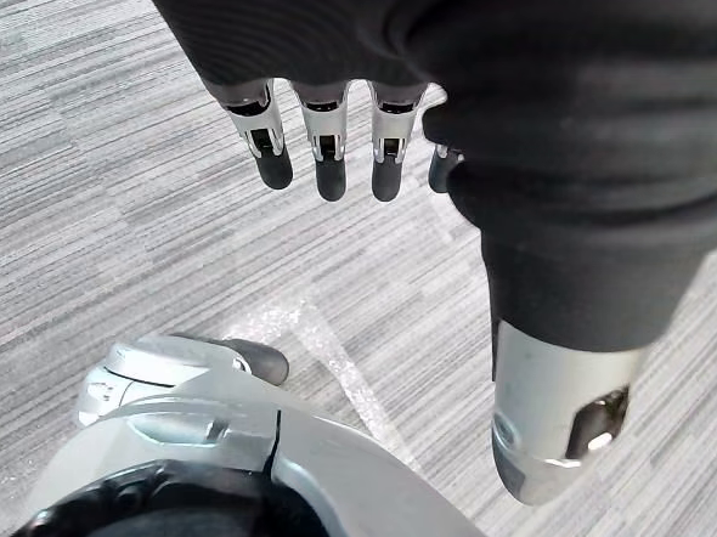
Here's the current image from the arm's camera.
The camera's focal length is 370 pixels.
The range from the camera to point <32, 523> is 102 mm.
Point <125, 474> has a depth from the camera of 114 mm.
Point <65, 368> is at a depth of 472 mm.
In the real scene, point <78, 197> and point <65, 368> are separated by 223 mm, point to point.
Looking through the camera, point <129, 193> is about 518 mm away.
The real-world distance between point <125, 474> and point <40, 49> is approximately 649 mm.
Measured from the camera, point <66, 95> is 518 mm away.
